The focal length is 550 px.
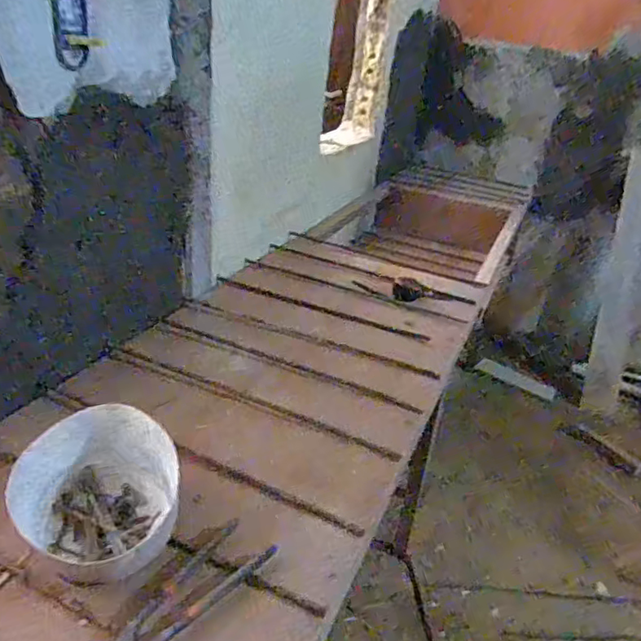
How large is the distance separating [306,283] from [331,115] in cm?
109.4

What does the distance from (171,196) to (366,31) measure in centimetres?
129.9

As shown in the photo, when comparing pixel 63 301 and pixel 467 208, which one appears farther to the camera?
pixel 467 208

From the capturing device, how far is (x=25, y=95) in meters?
0.753

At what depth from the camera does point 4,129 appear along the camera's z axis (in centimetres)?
75.5

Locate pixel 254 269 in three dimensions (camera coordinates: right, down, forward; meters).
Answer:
(-0.158, -0.123, 1.339)

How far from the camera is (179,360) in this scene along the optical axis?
40.63 inches

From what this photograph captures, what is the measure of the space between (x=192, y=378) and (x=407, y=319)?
1.712 ft

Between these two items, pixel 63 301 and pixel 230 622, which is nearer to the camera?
pixel 230 622

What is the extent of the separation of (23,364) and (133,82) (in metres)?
0.487

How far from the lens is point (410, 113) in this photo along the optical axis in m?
2.451

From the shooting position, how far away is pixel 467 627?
553mm

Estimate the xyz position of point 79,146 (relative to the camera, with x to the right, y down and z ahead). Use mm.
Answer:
(-370, -267, 864)

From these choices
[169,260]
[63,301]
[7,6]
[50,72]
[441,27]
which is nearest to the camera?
[7,6]

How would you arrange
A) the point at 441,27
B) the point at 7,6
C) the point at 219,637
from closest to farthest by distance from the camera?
1. the point at 219,637
2. the point at 7,6
3. the point at 441,27

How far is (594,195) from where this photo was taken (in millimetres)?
2392

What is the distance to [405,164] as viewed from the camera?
8.182ft

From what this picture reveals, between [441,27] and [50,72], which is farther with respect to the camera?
[441,27]

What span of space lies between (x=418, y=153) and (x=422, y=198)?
21.1cm

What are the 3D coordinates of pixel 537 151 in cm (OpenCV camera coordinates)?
(97.5, -75.5, 249.5)

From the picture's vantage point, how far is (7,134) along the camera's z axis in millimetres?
761

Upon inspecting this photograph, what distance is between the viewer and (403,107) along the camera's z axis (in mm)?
2463

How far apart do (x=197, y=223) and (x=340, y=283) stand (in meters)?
0.387
